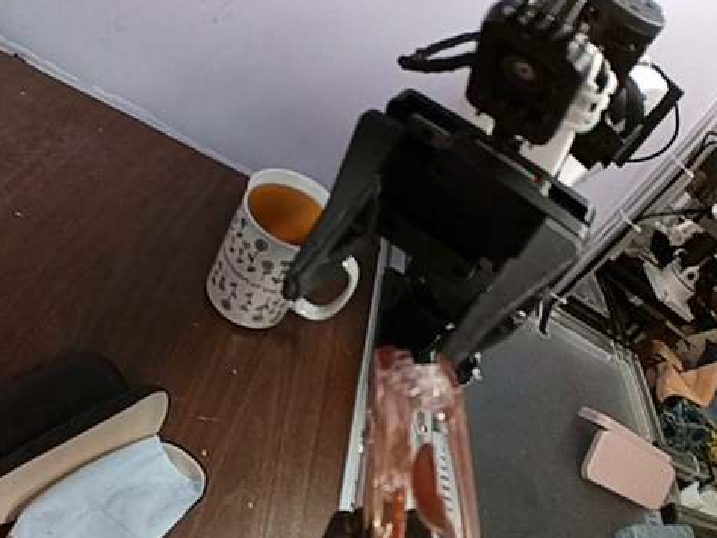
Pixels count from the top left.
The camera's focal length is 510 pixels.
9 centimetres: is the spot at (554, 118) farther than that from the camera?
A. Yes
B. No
A
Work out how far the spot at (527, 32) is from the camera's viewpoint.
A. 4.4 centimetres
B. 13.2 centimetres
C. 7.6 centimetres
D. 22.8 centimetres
B
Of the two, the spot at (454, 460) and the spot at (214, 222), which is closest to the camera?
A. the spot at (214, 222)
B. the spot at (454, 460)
B
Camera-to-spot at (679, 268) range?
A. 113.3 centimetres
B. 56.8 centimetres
A
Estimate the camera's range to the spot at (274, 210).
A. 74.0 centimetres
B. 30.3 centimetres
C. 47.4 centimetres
C
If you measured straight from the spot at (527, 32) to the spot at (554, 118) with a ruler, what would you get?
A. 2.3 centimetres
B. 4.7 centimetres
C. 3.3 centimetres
C
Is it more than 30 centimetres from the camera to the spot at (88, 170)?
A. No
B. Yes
B
